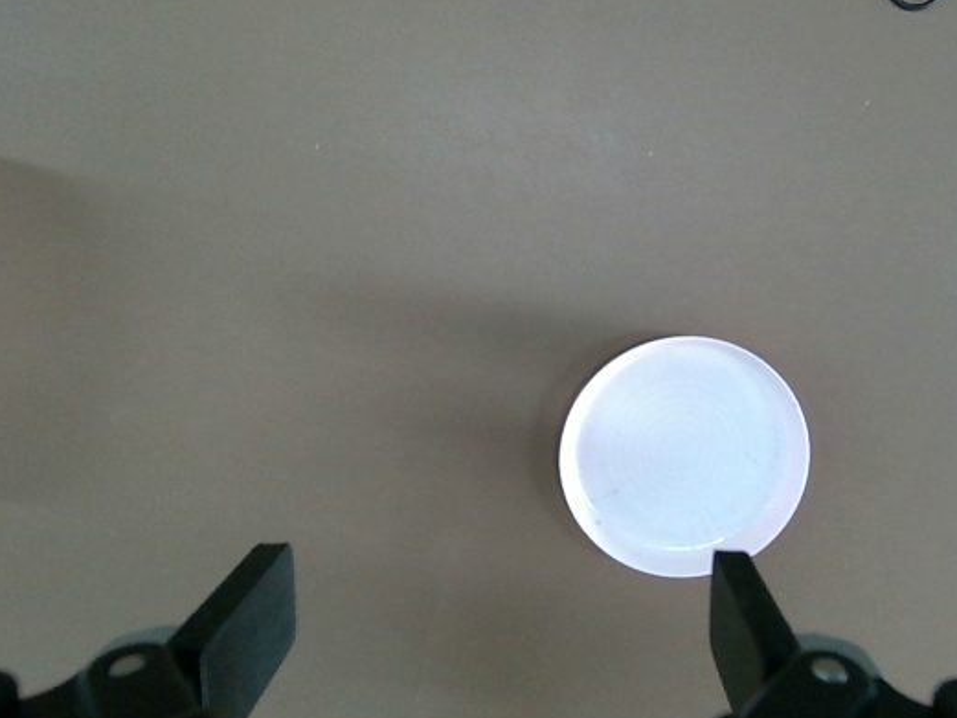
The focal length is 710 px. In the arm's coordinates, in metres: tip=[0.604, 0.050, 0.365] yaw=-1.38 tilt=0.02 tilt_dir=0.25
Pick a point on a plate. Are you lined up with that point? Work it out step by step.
Plate: at (684, 447)
Going straight down, the gripper lands at: (537, 340)
Error right in the image ≈ 0.109 m
Error up in the image ≈ -0.082 m
Image right, in the arm's axes = (cos(yaw), sin(yaw)) = (cos(-1.38), sin(-1.38)) = (0.190, -0.982)
Image up, in the arm's axes = (-sin(yaw), cos(yaw)) = (0.982, 0.190)
Move = error right * image right + error up * image up = 0.109 * (0.190, -0.982) + (-0.082) * (0.982, 0.190) = (-0.060, -0.123) m
New position = tip + move = (0.604, 0.050) + (-0.060, -0.123) = (0.544, -0.073) m
Distance to move = sqrt((-0.060)^2 + (-0.123)^2) = 0.137 m
Lined up (within 0.02 m)? 0.137 >= 0.02, so no
